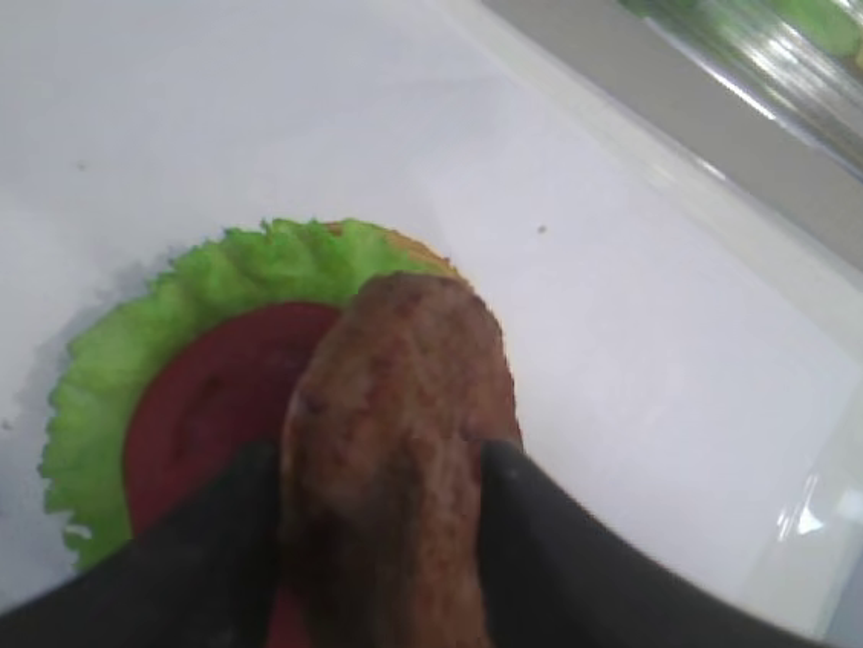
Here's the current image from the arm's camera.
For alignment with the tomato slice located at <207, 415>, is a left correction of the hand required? Yes
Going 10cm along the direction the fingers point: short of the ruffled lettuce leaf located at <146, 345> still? No
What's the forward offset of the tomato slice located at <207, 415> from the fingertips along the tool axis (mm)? Approx. 51mm
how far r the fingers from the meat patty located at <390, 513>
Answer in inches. Approx. 0.4in
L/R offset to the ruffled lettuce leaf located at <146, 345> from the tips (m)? Left 0.056m
